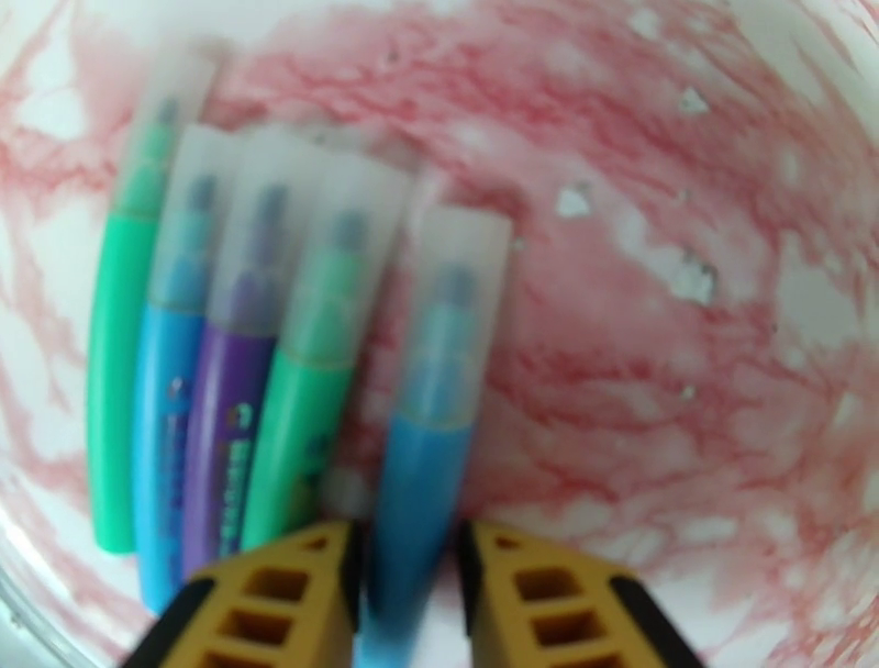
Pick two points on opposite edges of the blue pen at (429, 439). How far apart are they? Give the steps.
True size ≈ 1.4 cm
Endpoints: (390, 433), (468, 446)
Apparent size = √((468 - 390)² + (446 - 433)²) = 79 px
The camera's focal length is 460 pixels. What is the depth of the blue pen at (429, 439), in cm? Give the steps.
Depth = focal length · true size / apparent size = 460 · 1.4 / 79 = 8.2 cm
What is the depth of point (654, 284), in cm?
8.0
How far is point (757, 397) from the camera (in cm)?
7.9
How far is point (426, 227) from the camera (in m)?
0.081
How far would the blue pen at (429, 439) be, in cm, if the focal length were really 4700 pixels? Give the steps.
Depth = focal length · true size / apparent size = 4700 · 1.4 / 79 = 83.3 cm
